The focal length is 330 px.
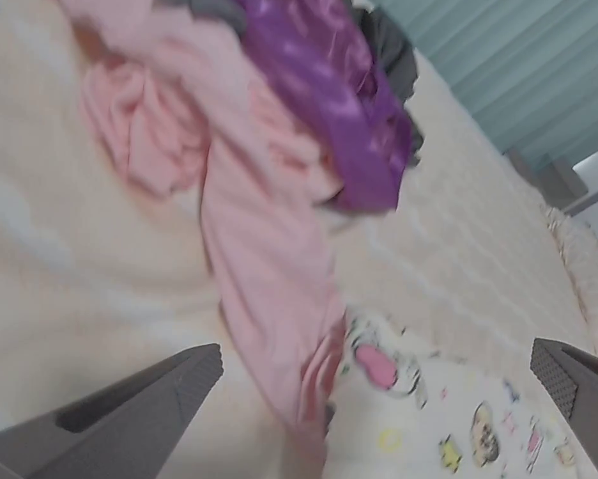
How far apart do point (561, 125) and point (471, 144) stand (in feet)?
3.552

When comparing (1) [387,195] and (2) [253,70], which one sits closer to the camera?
(2) [253,70]

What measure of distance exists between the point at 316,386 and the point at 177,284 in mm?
90

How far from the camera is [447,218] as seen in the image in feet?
1.420

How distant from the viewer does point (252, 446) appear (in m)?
0.153

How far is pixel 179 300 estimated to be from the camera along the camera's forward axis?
6.55 inches

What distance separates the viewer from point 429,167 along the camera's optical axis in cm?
48.4

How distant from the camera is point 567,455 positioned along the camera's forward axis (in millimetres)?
247

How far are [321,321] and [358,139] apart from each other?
0.125m

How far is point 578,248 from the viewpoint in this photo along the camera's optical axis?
0.964 metres

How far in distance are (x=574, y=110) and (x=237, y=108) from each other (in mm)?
1914

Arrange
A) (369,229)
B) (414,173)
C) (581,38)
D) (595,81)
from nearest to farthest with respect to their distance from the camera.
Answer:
(369,229), (414,173), (581,38), (595,81)

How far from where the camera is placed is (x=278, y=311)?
0.186 meters

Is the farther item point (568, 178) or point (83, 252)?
point (568, 178)

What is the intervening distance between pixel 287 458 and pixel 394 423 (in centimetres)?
5.8

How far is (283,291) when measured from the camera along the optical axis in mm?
192

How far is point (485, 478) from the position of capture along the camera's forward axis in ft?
0.567

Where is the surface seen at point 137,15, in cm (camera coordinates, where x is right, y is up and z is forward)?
(-10.0, 12.2, 16.0)

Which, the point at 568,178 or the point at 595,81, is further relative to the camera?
the point at 568,178

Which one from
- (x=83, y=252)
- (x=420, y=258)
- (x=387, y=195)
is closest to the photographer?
(x=83, y=252)

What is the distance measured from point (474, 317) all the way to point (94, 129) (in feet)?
1.274

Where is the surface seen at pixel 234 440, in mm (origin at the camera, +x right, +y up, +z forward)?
(-34, -95, 149)

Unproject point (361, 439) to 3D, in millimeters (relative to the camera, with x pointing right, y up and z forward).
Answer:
(24, -90, 137)
